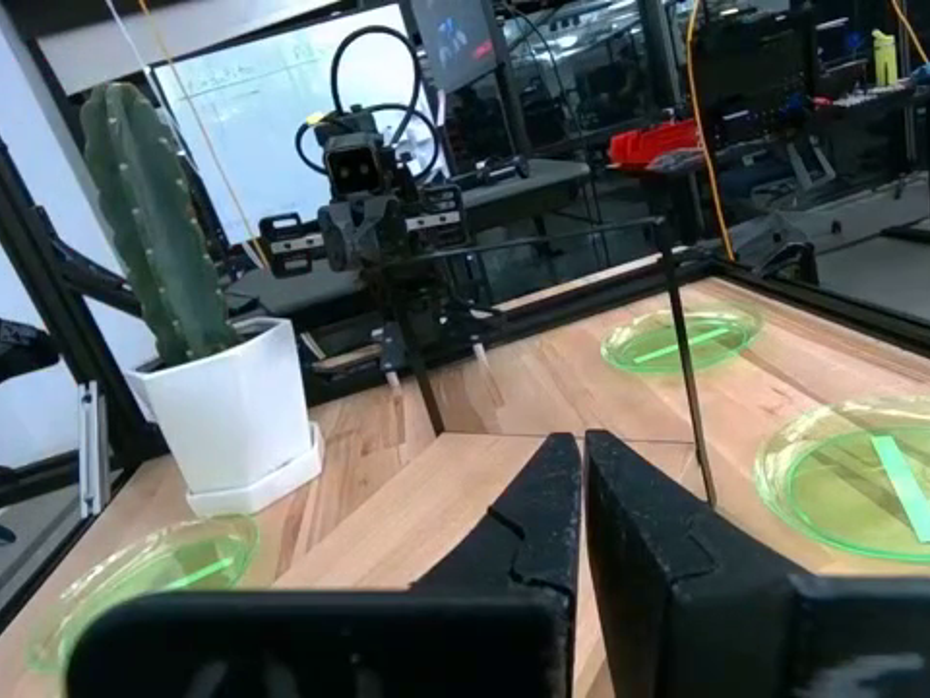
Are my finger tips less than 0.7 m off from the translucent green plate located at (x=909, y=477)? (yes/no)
Yes.
